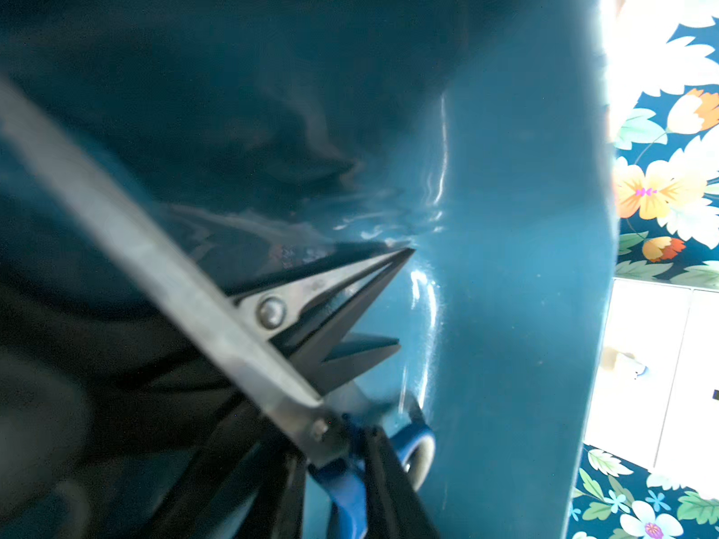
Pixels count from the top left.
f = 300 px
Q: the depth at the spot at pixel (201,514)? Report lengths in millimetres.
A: About 67 mm from the camera.
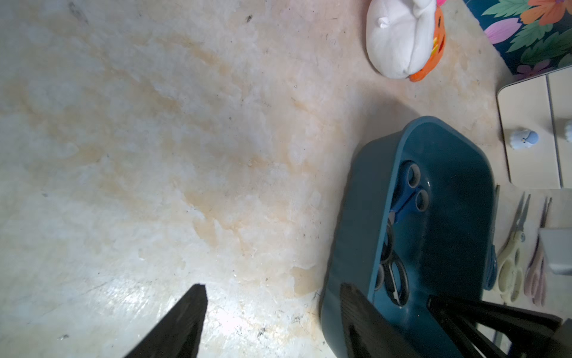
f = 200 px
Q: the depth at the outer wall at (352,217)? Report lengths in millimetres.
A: About 200 mm from the camera.
